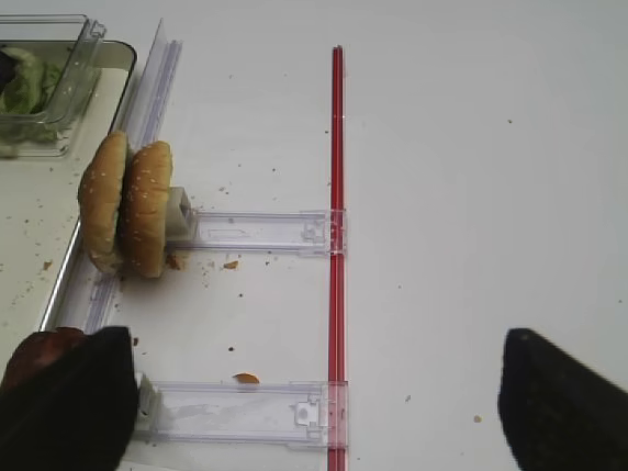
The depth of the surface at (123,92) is 412 mm.
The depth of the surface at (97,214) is 286 mm.
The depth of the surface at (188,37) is 483 mm.
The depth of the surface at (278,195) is 378 mm.
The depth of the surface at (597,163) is 395 mm.
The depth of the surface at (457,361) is 310 mm.
